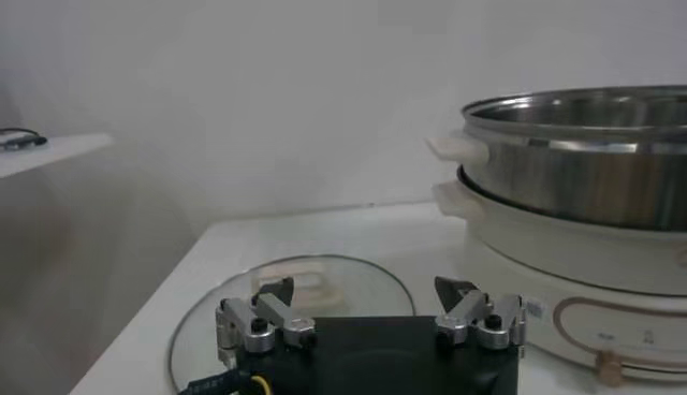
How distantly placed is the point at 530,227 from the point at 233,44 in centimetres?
57.3

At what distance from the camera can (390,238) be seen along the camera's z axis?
23.71 inches

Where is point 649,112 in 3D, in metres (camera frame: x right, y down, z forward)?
(0.375, -0.112, 0.429)

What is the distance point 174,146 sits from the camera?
689mm

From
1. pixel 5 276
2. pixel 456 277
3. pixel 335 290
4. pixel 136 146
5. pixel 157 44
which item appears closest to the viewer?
pixel 335 290

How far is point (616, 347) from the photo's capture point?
0.282 m

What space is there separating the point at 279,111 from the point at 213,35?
0.561ft

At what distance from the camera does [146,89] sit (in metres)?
0.652

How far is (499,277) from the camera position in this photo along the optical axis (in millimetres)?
347

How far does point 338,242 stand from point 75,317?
67.6 centimetres

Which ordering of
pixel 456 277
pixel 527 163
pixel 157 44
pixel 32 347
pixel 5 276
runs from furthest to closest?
pixel 32 347 > pixel 5 276 > pixel 157 44 > pixel 456 277 > pixel 527 163

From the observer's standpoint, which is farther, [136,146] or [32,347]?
[32,347]

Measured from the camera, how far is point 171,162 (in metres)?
0.699

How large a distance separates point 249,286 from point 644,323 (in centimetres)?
44.4

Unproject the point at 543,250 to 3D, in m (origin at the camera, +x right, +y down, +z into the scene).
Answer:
(0.171, 0.040, 0.301)

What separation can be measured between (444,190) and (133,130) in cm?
60.1

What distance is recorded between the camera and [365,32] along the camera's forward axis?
0.629m

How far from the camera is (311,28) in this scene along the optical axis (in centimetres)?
62.5

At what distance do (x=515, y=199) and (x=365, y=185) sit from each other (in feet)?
1.419

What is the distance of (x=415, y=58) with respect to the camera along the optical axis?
0.646 metres

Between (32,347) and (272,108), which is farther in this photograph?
(32,347)

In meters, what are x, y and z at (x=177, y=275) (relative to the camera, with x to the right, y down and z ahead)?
(-0.266, 0.115, 0.565)

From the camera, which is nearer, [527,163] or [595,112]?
[527,163]
